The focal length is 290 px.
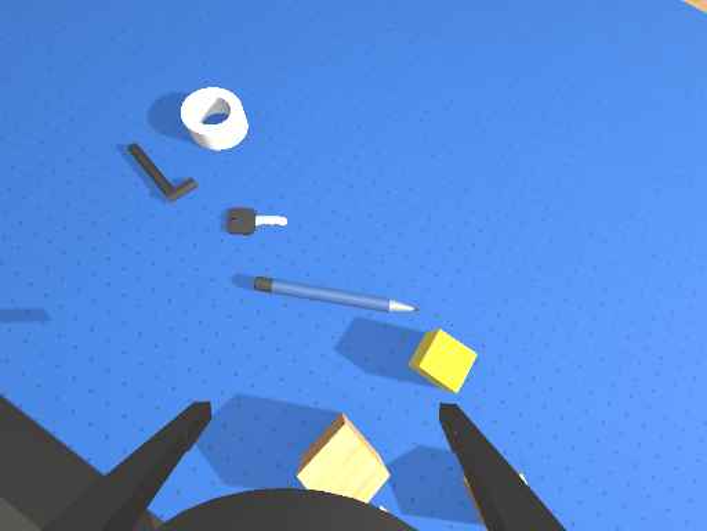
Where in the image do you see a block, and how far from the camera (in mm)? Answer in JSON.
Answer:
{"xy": [343, 463], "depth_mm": 172}

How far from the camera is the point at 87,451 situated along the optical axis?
0.193 metres

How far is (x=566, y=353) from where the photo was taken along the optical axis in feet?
0.796

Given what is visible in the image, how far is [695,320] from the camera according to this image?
10.33 inches

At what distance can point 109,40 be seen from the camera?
29.5 cm

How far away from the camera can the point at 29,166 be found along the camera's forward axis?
9.76 inches

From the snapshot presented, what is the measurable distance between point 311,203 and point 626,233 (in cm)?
30.1

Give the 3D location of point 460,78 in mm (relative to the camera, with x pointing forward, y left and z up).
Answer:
(323, -118, 206)

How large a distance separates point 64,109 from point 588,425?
51.8cm

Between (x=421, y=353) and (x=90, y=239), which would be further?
(x=90, y=239)

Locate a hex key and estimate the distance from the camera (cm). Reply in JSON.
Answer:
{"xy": [159, 177], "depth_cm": 24.7}

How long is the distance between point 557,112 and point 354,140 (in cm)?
22.9

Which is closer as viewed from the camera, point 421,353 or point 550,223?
point 421,353

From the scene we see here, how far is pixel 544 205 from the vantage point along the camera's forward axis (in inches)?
11.18

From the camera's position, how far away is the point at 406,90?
31.1 cm

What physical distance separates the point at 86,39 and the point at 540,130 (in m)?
0.471

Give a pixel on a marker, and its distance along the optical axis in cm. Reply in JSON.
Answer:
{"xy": [329, 295], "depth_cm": 22.7}

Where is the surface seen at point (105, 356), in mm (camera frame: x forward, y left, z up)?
(211, 178, -65)

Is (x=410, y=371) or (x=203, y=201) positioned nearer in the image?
(x=410, y=371)

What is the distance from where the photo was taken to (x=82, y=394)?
20.3 centimetres
